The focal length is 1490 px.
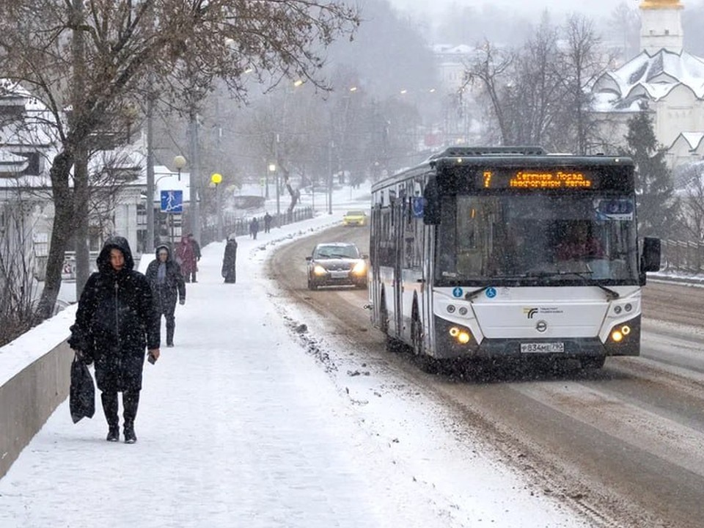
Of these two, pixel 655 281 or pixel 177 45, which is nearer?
pixel 177 45

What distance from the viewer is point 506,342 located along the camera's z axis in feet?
59.3

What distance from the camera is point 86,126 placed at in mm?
22188

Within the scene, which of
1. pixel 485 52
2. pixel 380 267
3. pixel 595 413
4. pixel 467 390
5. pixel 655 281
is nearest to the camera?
pixel 595 413

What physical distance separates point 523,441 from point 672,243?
42.9 metres

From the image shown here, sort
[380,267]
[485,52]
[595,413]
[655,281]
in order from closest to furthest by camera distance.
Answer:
[595,413], [380,267], [655,281], [485,52]

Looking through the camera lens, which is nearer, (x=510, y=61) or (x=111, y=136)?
(x=111, y=136)

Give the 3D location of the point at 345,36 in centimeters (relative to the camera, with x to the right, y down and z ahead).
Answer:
(-10, -331, 2169)

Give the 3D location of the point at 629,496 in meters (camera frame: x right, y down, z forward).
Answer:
(1.91, 1.60, 10.28)

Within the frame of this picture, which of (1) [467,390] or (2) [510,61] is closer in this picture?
(1) [467,390]

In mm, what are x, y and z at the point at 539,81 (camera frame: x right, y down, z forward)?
(8607, -8371, 68500)

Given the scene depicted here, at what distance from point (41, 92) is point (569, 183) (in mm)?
10481

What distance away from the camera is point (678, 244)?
176 ft

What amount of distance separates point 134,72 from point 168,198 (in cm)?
2145

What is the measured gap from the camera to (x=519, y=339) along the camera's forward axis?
18.1 metres

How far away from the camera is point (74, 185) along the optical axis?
85.9ft

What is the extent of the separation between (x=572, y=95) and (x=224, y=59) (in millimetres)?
50892

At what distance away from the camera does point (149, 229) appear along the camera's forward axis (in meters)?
43.6

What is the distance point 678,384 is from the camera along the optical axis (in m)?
17.3

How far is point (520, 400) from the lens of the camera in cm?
1628

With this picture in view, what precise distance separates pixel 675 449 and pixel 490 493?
8.46 ft

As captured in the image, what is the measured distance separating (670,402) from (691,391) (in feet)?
3.10

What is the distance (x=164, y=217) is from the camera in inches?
2251
